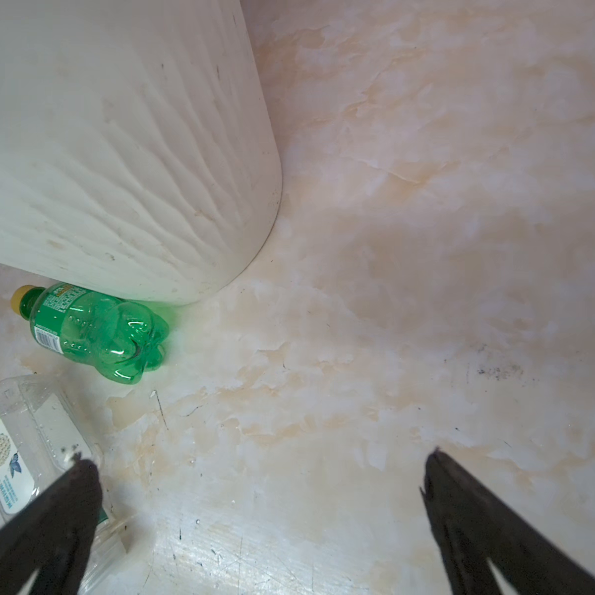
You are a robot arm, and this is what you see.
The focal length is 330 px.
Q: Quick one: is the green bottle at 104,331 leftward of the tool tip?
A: Yes
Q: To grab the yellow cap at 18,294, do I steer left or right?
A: From what I can see, left.
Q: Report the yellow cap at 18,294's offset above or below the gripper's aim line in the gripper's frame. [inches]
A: In the end effector's frame, the vertical correction needed to align with the yellow cap at 18,294 is 2.6 in down.
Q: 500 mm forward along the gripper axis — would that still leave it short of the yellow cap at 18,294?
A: No
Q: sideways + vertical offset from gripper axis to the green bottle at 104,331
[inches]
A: Move 4.9 in to the left and 2.6 in down.
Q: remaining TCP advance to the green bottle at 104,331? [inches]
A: 6.4 in ahead.
